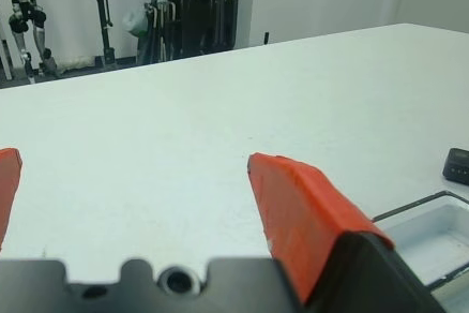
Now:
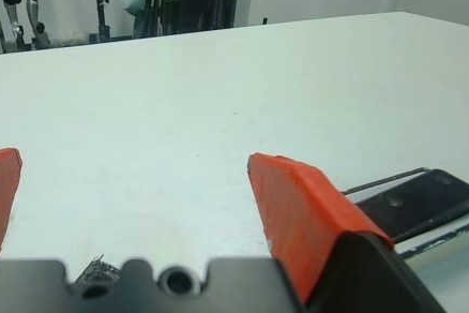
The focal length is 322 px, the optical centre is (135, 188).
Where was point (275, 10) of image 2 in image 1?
[277, 25]
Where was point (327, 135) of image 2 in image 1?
[342, 156]
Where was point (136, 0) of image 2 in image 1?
[139, 22]
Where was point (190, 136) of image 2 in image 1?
[205, 163]
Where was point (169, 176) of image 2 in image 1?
[189, 205]
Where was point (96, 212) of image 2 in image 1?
[120, 246]
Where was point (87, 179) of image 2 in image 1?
[107, 212]
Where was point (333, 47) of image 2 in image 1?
[339, 63]
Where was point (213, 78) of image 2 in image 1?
[223, 101]
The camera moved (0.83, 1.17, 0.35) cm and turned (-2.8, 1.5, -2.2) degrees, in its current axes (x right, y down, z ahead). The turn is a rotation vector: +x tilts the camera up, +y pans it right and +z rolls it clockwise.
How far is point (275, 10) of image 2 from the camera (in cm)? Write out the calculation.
Match in image 1: (277, 25)
Lens distortion: small
Without the rotation = (277, 25) rotated by (2.8, -1.5, 2.2) degrees = (277, 12)
Shift in x = 277 − 275 = 2 px, too small to triangulate
Estimated depth ≈ 208.9 cm
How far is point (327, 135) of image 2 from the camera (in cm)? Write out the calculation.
Match in image 1: (342, 156)
Lens distortion: small
Without the rotation = (342, 156) rotated by (2.8, -1.5, 2.2) degrees = (333, 148)
Shift in y = 148 − 135 = 13 px
Pixels from centre = 148 − 188 = -40 px
Depth = (focal length × move down − pixels from centre × move ahead) ÷ shift = (322 × 1.17 − (-40) × 0.35) ÷ 13 = (376.74 − (-14)) ÷ 13 = 390.74 ÷ 13 = 30.1 cm
